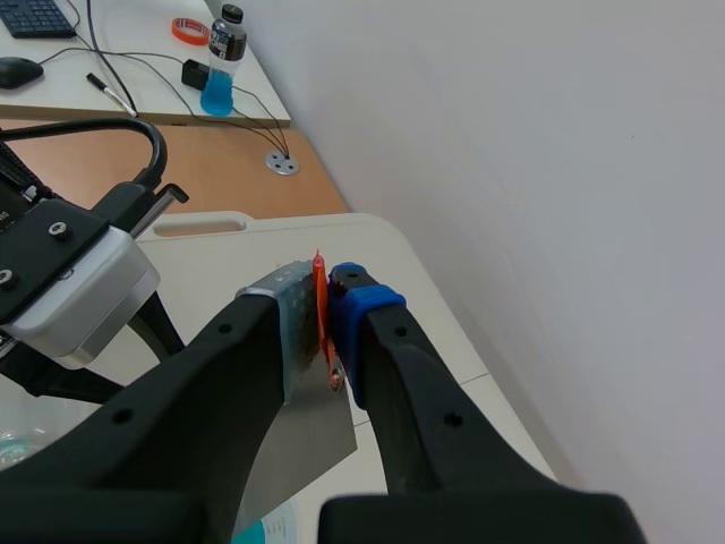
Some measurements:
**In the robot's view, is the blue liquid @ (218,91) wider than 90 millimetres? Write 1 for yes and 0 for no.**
0

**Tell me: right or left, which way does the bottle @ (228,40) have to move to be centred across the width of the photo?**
Right.

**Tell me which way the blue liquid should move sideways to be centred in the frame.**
Right.

